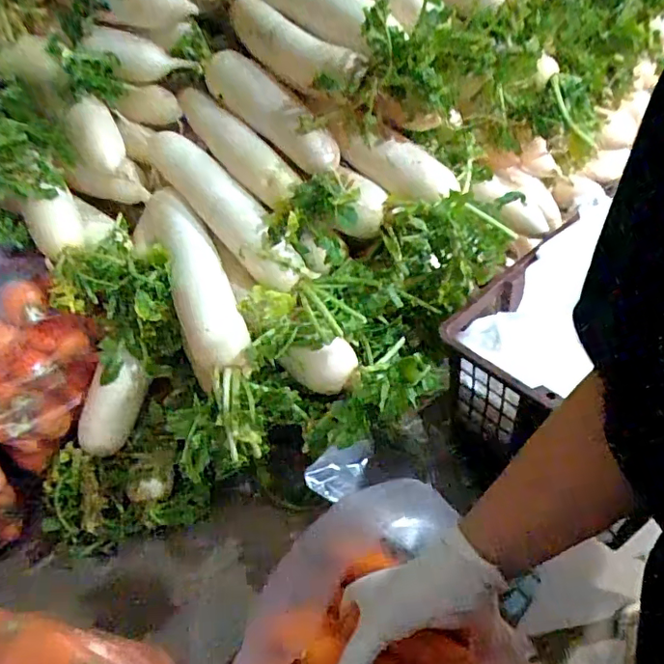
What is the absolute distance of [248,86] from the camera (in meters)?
0.647

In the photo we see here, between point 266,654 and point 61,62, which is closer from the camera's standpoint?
point 266,654

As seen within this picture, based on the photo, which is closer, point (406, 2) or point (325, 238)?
point (325, 238)

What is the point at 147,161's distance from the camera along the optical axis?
0.693 meters

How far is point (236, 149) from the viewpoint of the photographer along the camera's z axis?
2.103ft

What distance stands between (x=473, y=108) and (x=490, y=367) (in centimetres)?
37.6

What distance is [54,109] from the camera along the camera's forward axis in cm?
62.6

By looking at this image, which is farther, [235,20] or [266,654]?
[235,20]

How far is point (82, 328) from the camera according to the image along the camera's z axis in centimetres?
66.4

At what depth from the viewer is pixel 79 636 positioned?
414 mm

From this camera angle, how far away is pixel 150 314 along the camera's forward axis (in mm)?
610

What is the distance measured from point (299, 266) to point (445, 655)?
1.338 feet

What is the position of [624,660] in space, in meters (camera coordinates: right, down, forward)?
(0.365, 0.410, 0.671)

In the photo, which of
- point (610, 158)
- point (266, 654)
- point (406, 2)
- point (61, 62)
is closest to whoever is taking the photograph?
point (266, 654)

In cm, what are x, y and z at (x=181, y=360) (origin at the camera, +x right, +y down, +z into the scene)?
(-19.3, 3.7, 69.1)

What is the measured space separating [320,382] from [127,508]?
0.297m

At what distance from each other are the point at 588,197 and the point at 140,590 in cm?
82.4

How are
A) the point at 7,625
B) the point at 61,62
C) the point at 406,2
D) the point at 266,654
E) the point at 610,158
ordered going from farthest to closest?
the point at 610,158
the point at 406,2
the point at 61,62
the point at 266,654
the point at 7,625

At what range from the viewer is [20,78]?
610mm

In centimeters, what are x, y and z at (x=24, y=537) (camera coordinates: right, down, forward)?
(-38.0, 25.4, 66.6)

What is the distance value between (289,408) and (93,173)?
0.363 meters

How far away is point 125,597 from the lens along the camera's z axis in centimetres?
66.1

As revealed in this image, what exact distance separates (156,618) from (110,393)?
280 mm
